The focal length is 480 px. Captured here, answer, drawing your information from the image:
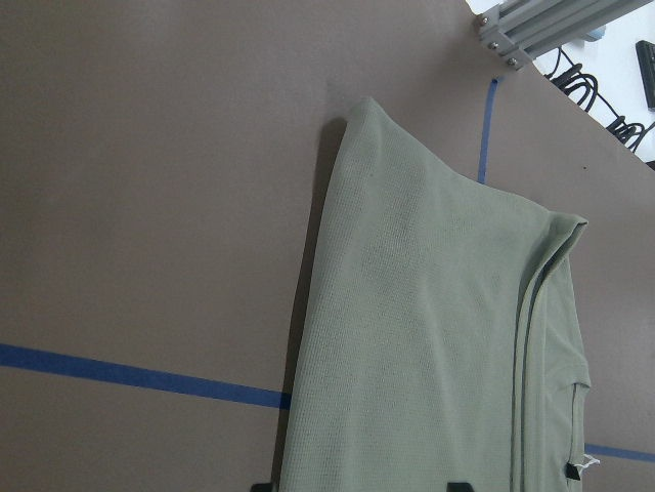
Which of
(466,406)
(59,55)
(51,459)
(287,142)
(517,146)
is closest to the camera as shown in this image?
(51,459)

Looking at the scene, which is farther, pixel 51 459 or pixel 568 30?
pixel 568 30

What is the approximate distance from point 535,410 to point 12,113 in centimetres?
47.8

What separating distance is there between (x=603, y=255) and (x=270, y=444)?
484mm

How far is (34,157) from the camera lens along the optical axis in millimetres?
247

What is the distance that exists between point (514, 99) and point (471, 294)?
0.755 feet

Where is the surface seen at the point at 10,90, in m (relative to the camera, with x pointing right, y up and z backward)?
(-0.164, 0.082, -0.245)

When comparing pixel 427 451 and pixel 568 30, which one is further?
pixel 568 30

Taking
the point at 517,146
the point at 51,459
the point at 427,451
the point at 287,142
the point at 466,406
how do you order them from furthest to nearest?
the point at 517,146 > the point at 466,406 > the point at 427,451 > the point at 287,142 > the point at 51,459

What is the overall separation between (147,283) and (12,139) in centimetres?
10.0

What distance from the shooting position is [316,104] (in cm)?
35.9

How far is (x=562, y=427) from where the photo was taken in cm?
48.1

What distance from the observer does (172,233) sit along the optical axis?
28.2cm

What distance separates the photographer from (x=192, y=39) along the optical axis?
307 millimetres

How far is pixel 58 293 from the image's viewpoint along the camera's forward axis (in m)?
0.245

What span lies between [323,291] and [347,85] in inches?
6.55

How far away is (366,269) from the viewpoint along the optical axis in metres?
0.364

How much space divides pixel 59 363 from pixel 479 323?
0.333m

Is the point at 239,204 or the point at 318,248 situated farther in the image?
the point at 318,248

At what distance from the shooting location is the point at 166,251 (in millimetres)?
279

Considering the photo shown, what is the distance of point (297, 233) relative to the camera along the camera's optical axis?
1.091 ft

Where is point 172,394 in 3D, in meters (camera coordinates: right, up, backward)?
(-0.088, -0.082, -0.270)

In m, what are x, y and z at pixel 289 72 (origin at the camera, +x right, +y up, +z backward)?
(-0.028, 0.129, -0.348)
